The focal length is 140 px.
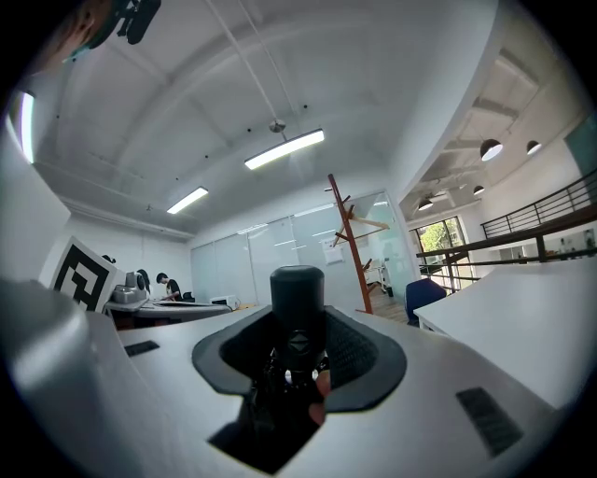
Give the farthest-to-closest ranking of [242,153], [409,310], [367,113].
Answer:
[242,153]
[367,113]
[409,310]

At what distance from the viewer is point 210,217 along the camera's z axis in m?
3.581

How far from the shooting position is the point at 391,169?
2.365 metres

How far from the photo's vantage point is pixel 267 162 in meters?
2.870

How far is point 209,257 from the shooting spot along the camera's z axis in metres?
3.362

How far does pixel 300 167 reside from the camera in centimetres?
293.0

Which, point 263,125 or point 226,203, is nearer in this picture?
point 263,125

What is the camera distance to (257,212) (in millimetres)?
3161

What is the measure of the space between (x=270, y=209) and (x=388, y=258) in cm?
293.7

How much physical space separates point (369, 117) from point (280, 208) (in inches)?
102.66

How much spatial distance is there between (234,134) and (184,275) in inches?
152.05

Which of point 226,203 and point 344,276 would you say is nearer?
point 344,276

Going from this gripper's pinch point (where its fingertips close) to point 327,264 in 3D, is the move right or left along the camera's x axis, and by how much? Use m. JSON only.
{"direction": "right", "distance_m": 0.521}

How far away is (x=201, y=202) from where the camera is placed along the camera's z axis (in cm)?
349.8

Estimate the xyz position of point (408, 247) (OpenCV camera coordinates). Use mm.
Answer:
(1972, 184, 2214)

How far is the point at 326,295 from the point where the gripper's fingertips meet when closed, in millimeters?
2638

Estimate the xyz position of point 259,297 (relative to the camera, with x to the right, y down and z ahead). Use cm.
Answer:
(-86.3, 126.9, 281.5)

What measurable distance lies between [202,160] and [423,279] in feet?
13.478

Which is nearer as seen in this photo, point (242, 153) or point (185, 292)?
point (242, 153)

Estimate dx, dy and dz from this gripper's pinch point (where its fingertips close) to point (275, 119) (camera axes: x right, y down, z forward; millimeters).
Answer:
(-281, -1429, 1247)

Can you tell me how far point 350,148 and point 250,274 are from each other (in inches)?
140.32

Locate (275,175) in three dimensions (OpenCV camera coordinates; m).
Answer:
(-0.593, -1.489, 3.209)

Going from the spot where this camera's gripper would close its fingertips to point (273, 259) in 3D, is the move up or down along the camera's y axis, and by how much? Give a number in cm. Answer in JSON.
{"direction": "down", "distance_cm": 38.7}

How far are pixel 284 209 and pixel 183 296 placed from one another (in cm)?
361.4

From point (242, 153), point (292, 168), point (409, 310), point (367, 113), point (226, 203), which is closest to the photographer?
point (409, 310)

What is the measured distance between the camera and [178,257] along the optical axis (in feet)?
11.010

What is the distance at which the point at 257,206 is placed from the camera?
10.470 ft
